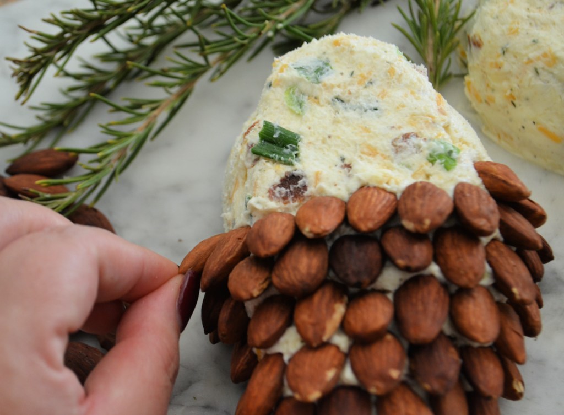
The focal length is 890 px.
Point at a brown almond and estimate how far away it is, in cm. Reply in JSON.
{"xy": [43, 162], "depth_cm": 28.9}
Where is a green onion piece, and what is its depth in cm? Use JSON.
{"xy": [443, 154], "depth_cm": 21.2}
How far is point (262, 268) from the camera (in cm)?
20.2
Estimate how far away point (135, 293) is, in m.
0.22
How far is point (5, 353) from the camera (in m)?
0.18
